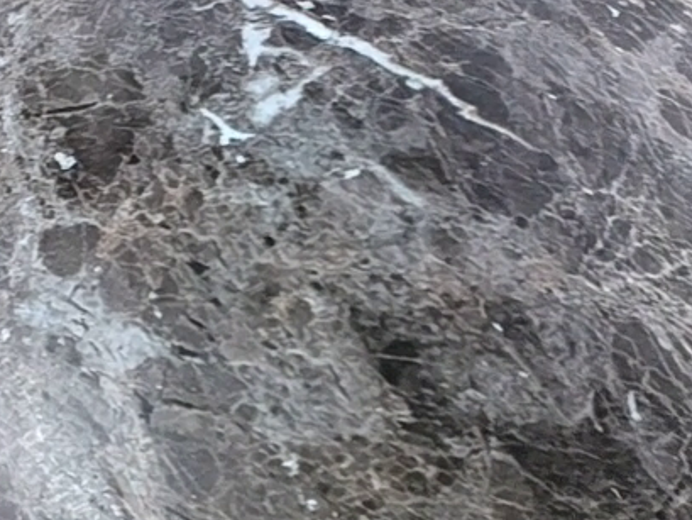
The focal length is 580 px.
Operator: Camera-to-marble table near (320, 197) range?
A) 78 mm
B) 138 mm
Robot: B) 138 mm
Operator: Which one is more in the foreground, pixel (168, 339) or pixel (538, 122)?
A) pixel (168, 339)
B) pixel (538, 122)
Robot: A) pixel (168, 339)
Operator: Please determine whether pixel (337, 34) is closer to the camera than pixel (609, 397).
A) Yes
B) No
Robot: B) No
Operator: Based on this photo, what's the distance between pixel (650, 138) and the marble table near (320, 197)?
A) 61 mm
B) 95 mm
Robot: B) 95 mm
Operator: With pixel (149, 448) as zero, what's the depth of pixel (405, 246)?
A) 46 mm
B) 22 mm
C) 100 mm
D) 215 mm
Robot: B) 22 mm
